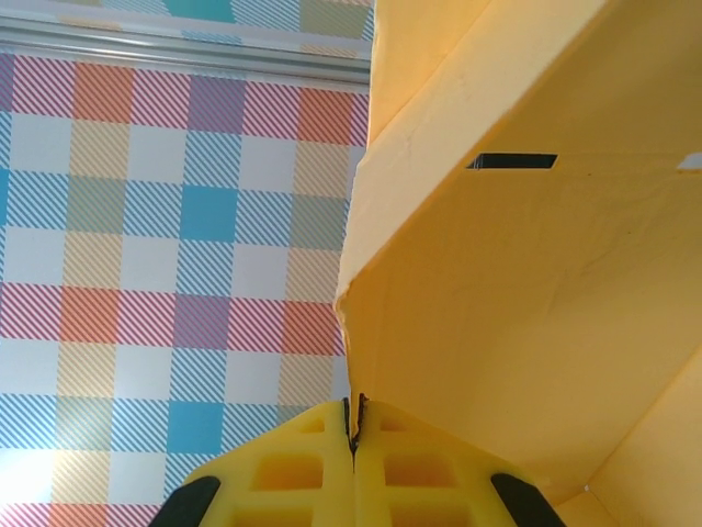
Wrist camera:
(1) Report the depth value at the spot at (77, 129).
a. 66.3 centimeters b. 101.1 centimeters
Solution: a
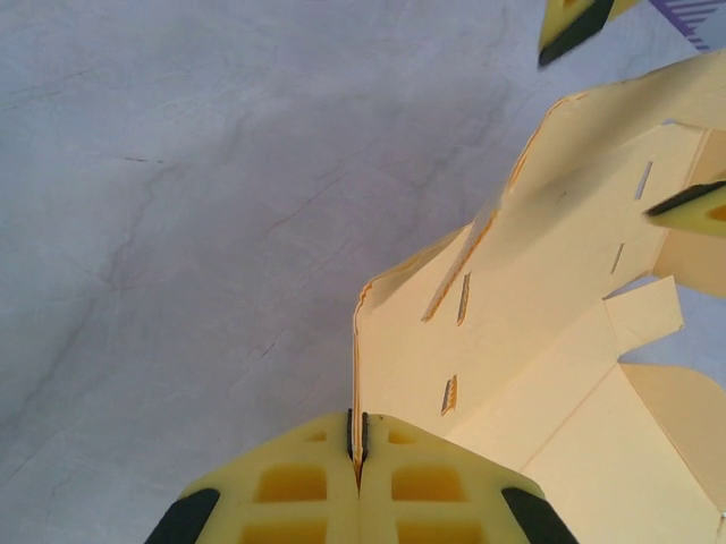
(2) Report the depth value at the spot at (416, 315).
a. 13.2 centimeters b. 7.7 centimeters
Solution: a
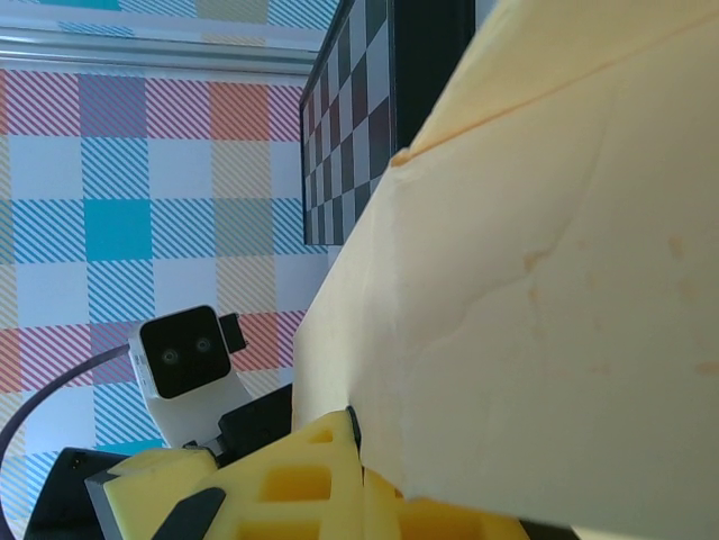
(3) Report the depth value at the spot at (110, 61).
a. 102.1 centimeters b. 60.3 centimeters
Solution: b
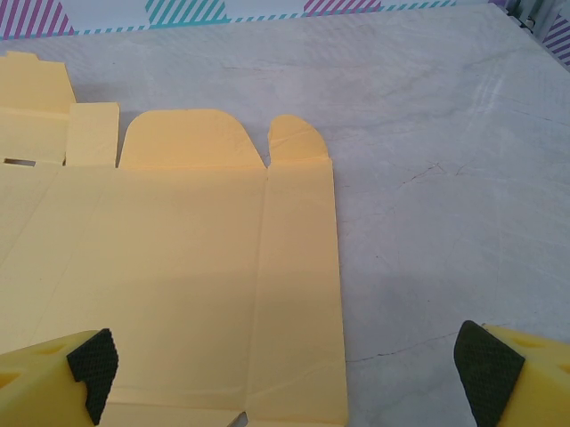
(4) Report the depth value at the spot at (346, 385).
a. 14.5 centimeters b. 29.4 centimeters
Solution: a
